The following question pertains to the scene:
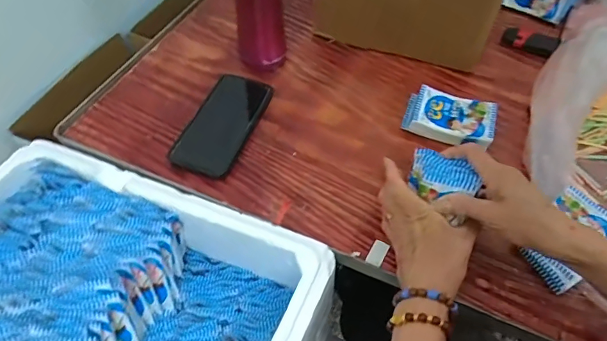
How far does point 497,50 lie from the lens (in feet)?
2.285

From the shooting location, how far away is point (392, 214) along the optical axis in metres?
0.459

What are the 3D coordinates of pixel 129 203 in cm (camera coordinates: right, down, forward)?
(-20.0, 3.8, 52.2)

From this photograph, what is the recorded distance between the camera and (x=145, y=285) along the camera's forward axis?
0.514 m

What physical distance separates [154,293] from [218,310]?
0.077m

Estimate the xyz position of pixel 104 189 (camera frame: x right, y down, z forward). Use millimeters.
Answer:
(-236, 23, 540)

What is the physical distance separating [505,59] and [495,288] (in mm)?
383

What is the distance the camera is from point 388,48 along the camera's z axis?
2.562 ft

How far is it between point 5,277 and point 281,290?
299 mm

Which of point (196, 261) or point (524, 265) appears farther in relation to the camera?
point (196, 261)

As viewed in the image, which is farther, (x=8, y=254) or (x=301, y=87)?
(x=301, y=87)

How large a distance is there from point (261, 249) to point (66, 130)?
1.021 feet

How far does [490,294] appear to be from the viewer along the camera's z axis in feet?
1.518

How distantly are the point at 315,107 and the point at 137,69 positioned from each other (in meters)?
0.268

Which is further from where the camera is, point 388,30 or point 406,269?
point 388,30

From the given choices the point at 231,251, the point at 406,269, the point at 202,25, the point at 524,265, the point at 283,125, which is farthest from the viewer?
the point at 202,25

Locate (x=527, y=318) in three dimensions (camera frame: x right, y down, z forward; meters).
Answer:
(0.232, 0.154, 0.446)

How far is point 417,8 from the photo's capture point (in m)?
0.641

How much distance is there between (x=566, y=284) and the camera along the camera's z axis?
0.456 metres

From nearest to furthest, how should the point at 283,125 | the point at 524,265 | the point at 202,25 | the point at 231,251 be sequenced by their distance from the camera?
the point at 524,265 → the point at 231,251 → the point at 283,125 → the point at 202,25

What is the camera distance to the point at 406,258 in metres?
0.439

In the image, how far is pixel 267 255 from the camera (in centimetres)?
50.2

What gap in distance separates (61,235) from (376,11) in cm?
55.1
